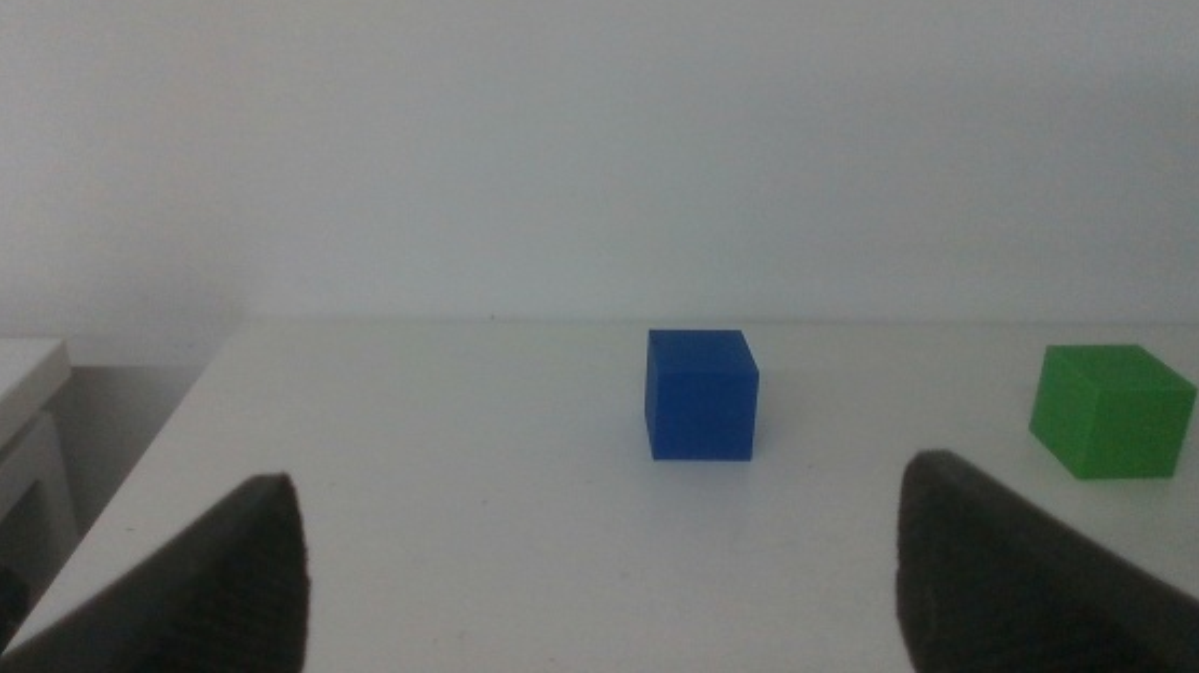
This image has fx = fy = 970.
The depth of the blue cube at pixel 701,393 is 48.4 cm.
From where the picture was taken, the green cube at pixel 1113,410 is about 47.1 cm away.
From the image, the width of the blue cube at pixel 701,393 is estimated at 5.6 cm.
